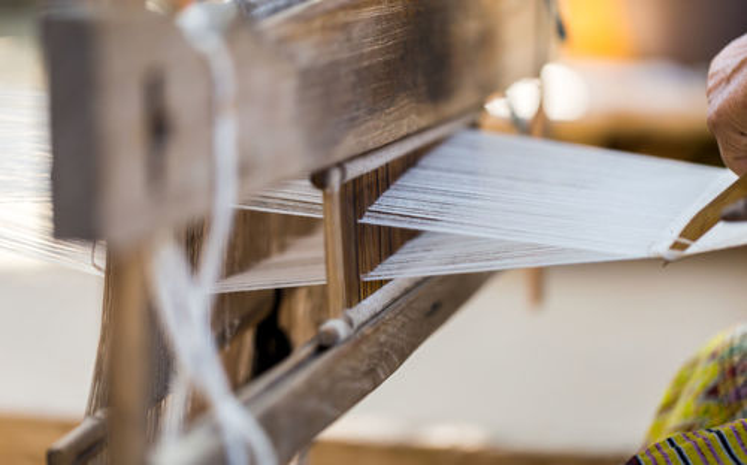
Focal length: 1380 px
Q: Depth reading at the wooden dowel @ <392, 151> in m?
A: ~1.59 meters.
